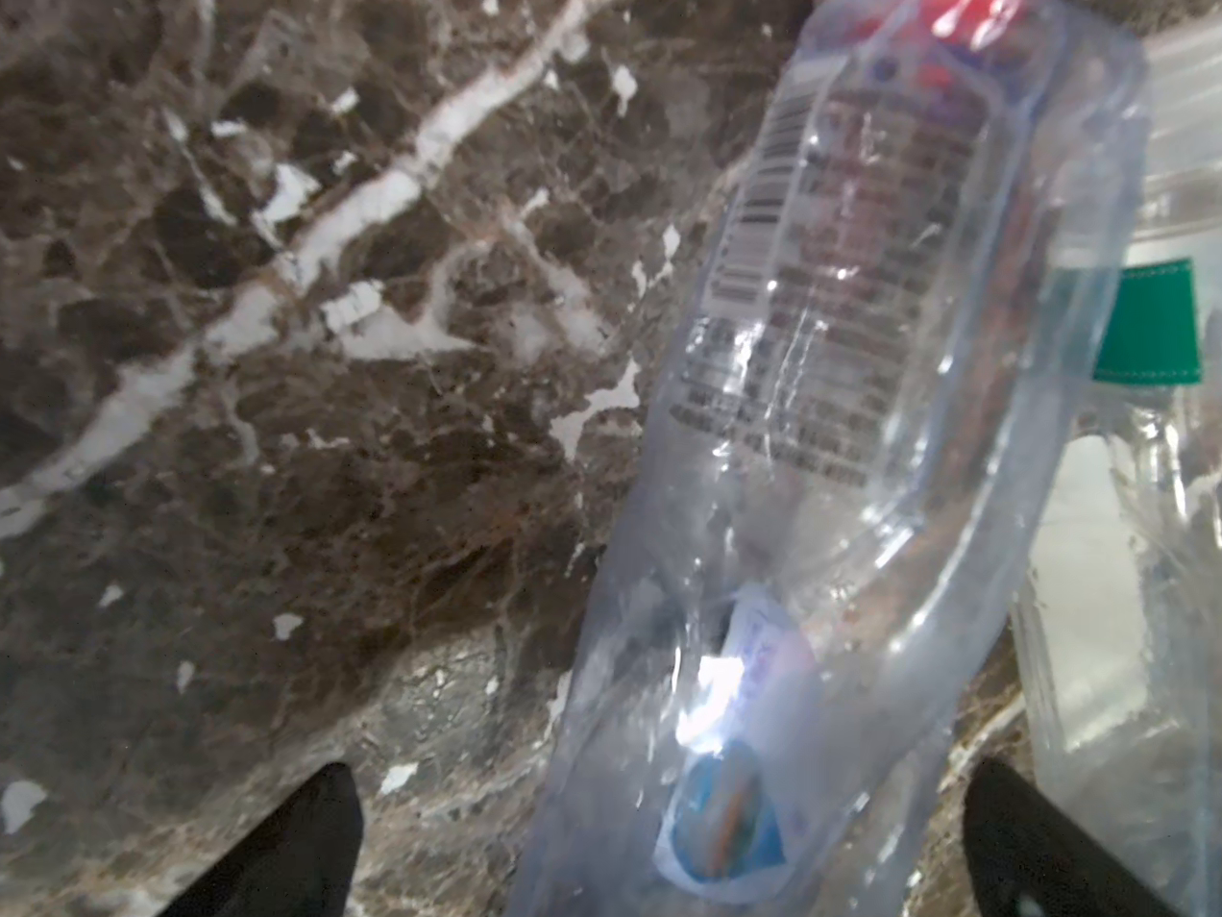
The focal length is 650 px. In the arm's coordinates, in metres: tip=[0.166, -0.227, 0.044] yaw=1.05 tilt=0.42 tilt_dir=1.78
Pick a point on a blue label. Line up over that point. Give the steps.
Blue label: pixel (732, 818)
Spot straight below the gripper: (608, 676)
Gap right in the image ≈ 0.003 m
Gap up in the image ≈ 0.010 m (measured parallel to the ground, though from here the point appears below the landing spot)
Image right, in the arm's axes = (cos(yaw), sin(yaw)) = (cos(1.05), sin(1.05)) = (0.498, 0.867)
Image up, in the arm's axes = (-sin(yaw), cos(yaw)) = (-0.867, 0.498)
Move = gap right × image right + gap up × image up = 0.003 × (0.498, 0.867) + 0.010 × (-0.867, 0.498) = (-0.007, 0.008) m
Goal = tip + move = (0.166, -0.227) + (-0.007, 0.008) = (0.159, -0.219) m
Distance to move = √((-0.007)² + 0.008²) = 0.011 m
Already lined up (within 0.02 m)? 0.011 < 0.02, so yes
